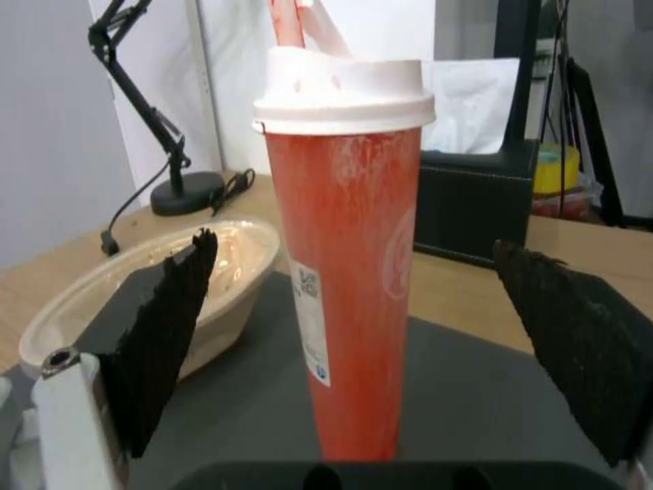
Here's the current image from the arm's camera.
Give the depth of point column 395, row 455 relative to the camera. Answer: Estimated at 0.220 m.
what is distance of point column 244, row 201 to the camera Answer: Roughly 0.639 m.
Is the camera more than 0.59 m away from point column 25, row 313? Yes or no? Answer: No.
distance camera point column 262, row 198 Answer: Roughly 0.646 m from the viewpoint.
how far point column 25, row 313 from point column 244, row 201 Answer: It comes to 0.347 m.
